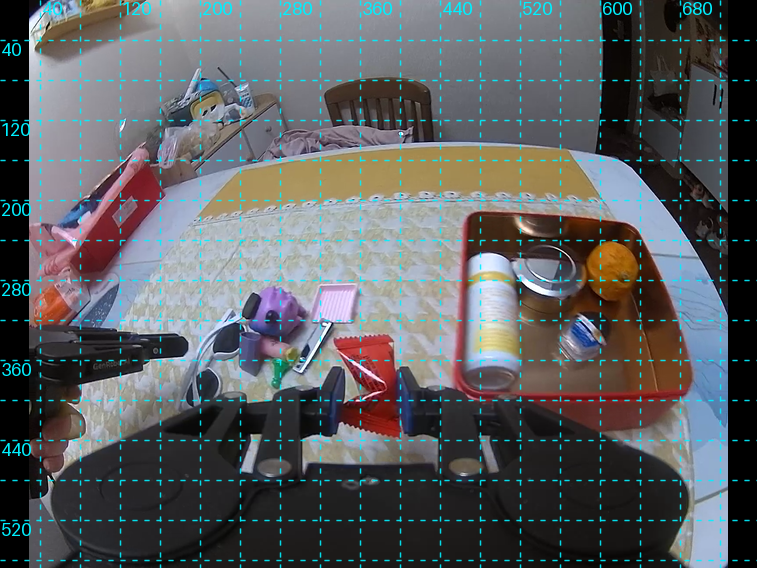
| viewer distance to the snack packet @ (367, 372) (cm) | 13.6 |
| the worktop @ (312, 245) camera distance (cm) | 40.5 |
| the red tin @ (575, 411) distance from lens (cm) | 16.8 |
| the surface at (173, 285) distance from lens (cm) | 42.0 |
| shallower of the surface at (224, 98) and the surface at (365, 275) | surface at (365, 275) |
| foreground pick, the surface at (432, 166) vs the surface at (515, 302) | surface at (515, 302) |
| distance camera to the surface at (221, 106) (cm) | 94.4 |
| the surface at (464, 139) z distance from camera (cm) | 113.5 |
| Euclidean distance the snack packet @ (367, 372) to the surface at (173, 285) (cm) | 41.1 |
